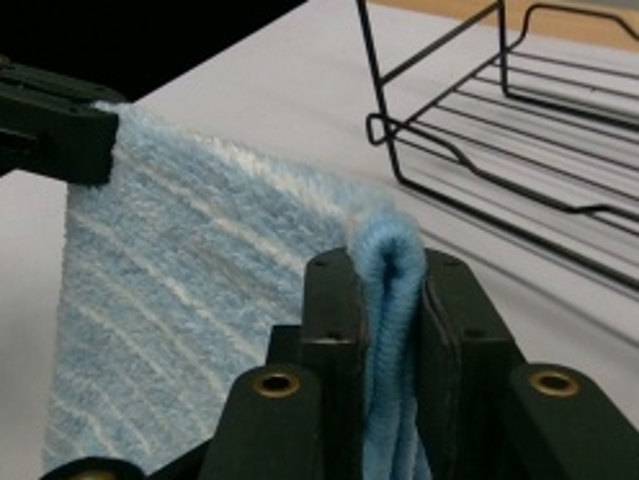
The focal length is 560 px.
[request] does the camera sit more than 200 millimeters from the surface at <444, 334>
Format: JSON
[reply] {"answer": false}
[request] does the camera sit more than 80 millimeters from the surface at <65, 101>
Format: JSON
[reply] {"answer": true}
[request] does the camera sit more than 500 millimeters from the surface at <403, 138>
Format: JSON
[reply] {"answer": false}
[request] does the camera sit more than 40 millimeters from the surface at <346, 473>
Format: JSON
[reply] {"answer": true}
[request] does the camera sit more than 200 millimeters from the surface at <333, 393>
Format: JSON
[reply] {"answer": false}
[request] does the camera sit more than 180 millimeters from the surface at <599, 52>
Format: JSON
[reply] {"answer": true}
